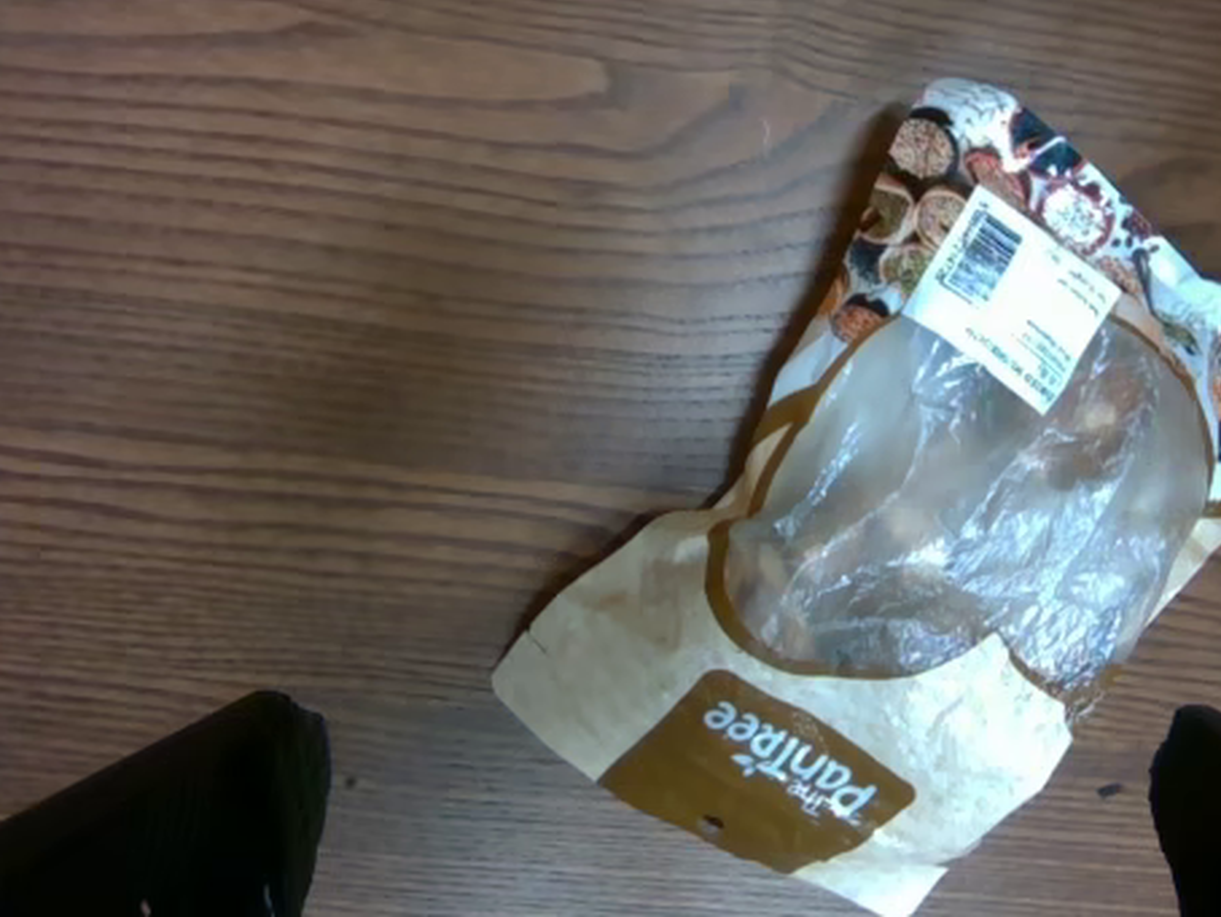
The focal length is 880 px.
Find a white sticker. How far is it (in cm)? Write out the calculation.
Location: (1012, 299)
Edge pixels: (942, 248), (1083, 351)
Apparent size = sqrt((1083 - 942)^2 + (351 - 248)^2) = 175 px
True size ≈ 4.4 cm
Depth = focal length * true size / apparent size = 880 * 4.4 / 175 = 22.1 cm
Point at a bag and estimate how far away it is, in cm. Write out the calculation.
Location: (816, 673)
Edge pixels: (663, 819), (1161, 239)
Apparent size = sqrt((1161 - 663)^2 + (819 - 239)^2) = 764 px
True size ≈ 21.1 cm
Depth = focal length * true size / apparent size = 880 * 21.1 / 764 = 24.3 cm
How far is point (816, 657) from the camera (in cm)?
22.1
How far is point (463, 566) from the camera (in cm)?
26.0
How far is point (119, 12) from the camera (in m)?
0.24
